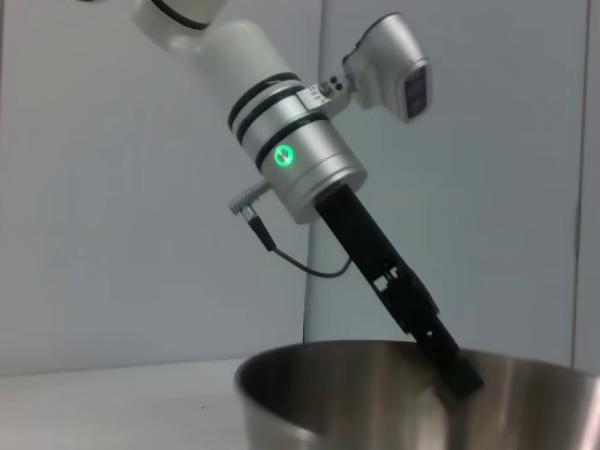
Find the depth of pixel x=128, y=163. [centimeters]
87.0 centimeters
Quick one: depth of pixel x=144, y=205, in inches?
34.9 inches
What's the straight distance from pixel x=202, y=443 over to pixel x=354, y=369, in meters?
0.183 meters
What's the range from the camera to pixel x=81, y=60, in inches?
32.7 inches
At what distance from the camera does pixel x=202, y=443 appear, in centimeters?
61.9 centimeters
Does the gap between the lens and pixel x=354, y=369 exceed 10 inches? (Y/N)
Y
